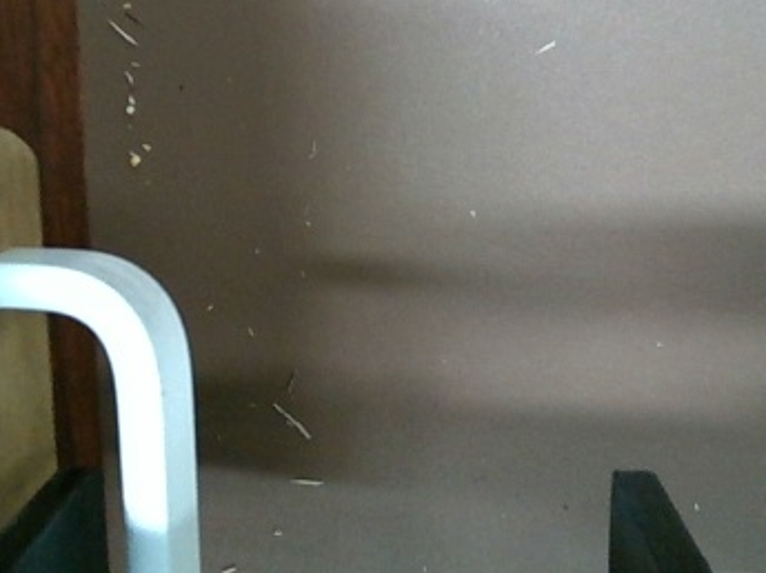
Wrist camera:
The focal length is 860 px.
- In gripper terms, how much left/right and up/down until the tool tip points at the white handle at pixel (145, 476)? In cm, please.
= left by 3.2 / up by 1.8
